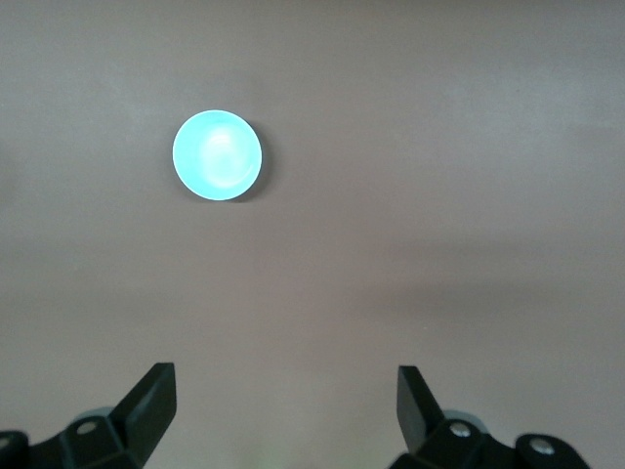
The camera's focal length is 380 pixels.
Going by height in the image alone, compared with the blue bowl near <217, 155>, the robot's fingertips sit lower.
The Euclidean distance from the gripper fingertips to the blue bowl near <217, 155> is 44.1 centimetres.
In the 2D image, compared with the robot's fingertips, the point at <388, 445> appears lower.
